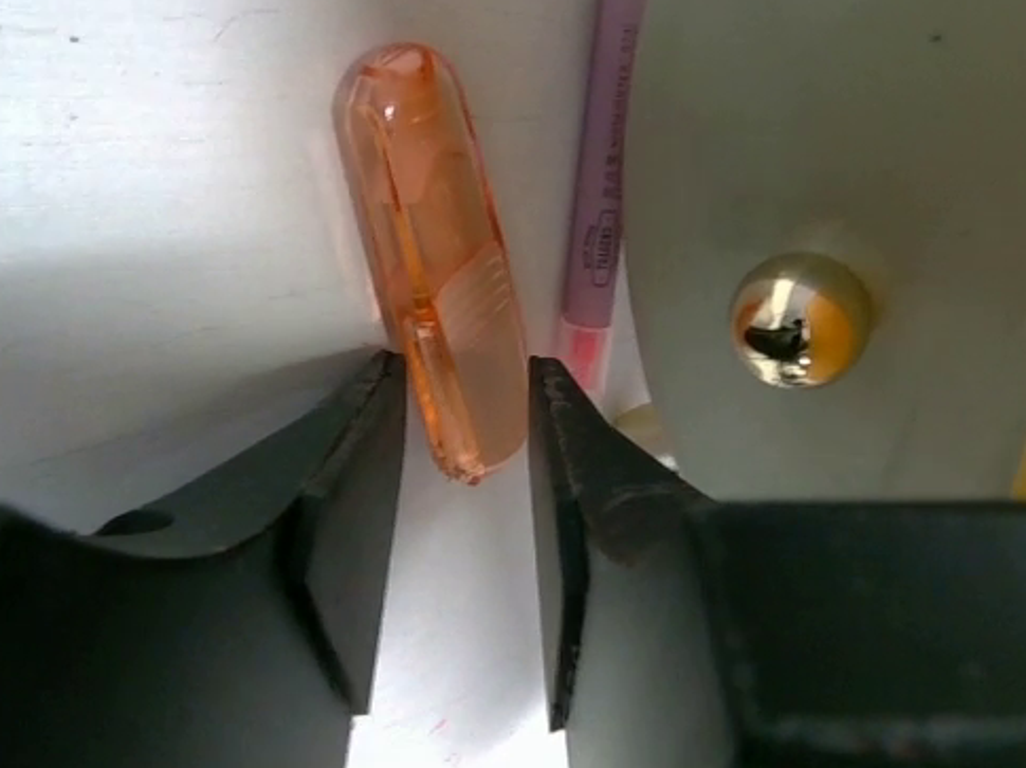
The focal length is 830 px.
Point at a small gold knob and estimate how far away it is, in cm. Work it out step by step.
Position in the image: (802, 307)
Edge pixels: (733, 319), (870, 319)
Apparent span = 870 − 733 = 137 px
Physical span ≈ 2.2 cm
Depth = focal length × physical span / apparent span = 830 × 2.2 / 137 = 13.3 cm
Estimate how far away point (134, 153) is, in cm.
10.4
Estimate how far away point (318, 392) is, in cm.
13.9
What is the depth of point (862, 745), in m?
0.029
